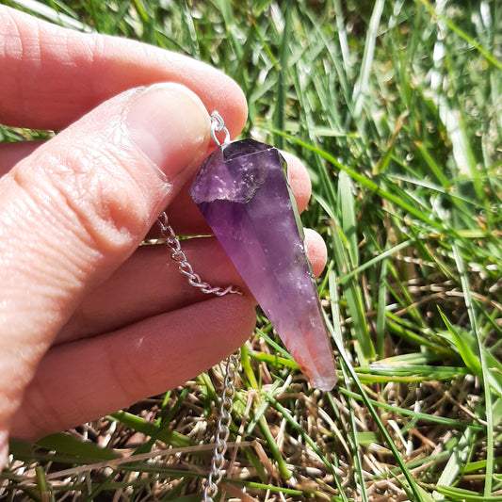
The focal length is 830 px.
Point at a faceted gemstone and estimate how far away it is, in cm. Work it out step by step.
Location: (267, 247)
Endpoints: (225, 147), (327, 388)
Apparent span = sqrt((327 - 225)^2 + (388 - 147)^2) = 262 px
Physical span: about 3.8 cm
Depth = focal length * physical span / apparent span = 830 * 3.8 / 262 = 12.0 cm
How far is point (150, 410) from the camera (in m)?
0.132
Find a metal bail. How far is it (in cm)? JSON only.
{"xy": [218, 128], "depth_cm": 12.6}
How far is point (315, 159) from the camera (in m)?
0.147
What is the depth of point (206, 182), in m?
0.120
